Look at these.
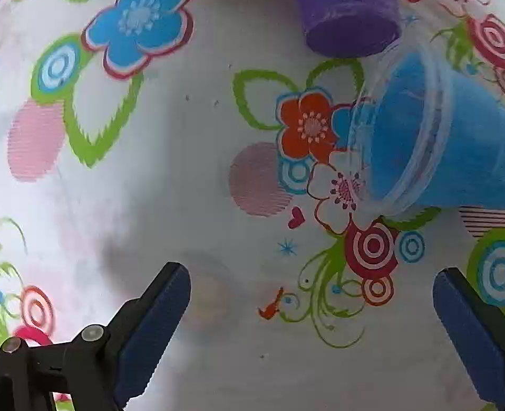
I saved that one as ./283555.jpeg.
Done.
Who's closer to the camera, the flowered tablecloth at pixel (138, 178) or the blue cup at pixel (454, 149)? blue cup
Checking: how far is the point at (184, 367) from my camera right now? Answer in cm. 15.2
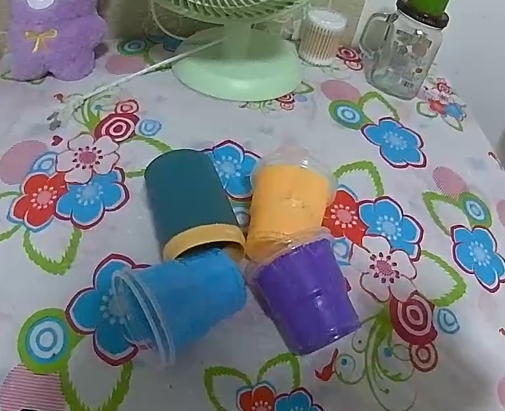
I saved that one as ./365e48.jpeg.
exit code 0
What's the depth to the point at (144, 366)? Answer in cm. 29.8
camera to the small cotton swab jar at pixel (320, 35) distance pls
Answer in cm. 56.1
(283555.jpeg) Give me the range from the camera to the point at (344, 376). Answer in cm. 14.6
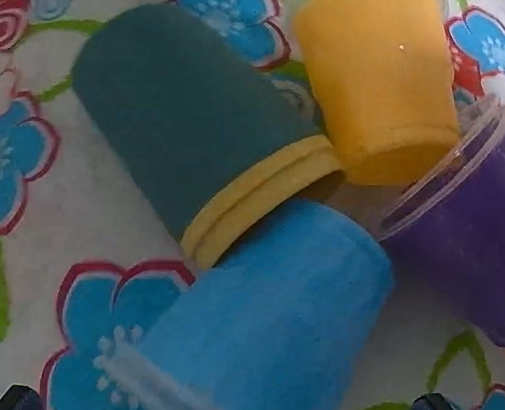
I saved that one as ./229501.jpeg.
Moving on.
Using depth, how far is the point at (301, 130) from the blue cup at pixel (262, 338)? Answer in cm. 7.0
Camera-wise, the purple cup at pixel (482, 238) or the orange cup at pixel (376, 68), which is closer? purple cup
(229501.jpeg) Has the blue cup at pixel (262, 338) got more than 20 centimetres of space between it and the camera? no
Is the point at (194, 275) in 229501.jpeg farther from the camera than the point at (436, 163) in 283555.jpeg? yes
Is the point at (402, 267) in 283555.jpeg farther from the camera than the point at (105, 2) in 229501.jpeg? no
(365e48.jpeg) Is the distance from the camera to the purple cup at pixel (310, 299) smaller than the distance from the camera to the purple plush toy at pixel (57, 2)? yes
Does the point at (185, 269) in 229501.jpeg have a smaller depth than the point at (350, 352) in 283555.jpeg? no
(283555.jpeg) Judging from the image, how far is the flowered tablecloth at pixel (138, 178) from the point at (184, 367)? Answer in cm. 10.2
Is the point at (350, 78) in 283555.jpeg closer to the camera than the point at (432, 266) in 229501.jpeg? no
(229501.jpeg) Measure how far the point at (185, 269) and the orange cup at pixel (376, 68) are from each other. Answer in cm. 11.0
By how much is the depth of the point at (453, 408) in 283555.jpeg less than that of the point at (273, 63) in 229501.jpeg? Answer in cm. 8.3
